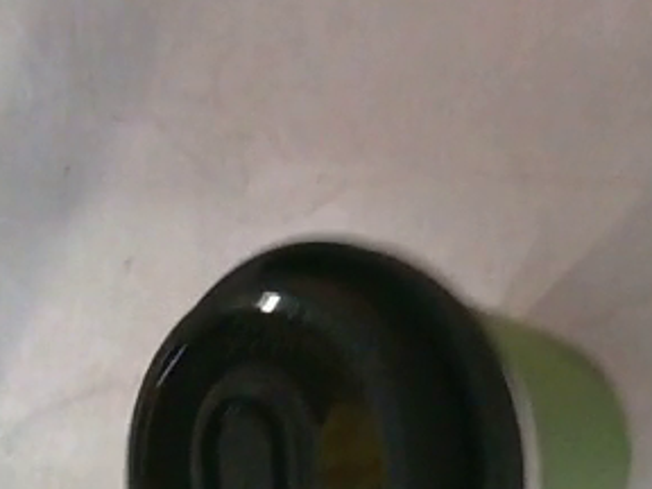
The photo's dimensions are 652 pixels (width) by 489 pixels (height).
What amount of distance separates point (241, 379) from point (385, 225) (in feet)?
0.469

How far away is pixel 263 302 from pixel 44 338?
0.857ft

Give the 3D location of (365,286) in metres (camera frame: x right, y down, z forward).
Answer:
(0.007, 0.008, 0.155)

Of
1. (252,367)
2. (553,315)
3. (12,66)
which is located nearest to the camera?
(252,367)

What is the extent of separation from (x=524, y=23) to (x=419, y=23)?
3.7 cm

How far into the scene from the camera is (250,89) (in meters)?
0.340

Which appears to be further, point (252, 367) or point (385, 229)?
point (385, 229)

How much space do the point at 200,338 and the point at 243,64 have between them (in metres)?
0.193

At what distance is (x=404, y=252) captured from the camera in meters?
0.291

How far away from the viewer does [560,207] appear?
0.262 metres

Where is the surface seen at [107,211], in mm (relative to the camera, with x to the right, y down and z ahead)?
(-92, -13, 379)

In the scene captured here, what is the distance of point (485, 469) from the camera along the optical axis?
142 mm

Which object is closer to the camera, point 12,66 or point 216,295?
point 216,295

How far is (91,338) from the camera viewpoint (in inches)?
14.77

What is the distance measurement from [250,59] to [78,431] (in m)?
0.170

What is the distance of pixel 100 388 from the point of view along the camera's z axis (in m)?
0.368

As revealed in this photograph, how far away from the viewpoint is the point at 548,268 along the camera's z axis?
26.1cm

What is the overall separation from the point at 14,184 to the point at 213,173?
0.421 feet

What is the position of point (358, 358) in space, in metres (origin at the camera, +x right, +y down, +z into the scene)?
(0.005, 0.019, 0.145)

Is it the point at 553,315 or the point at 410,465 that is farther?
the point at 553,315

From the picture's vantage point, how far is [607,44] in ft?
0.858

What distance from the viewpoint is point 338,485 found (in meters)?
0.145

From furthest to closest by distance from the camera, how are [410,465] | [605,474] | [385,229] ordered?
[385,229] > [605,474] > [410,465]
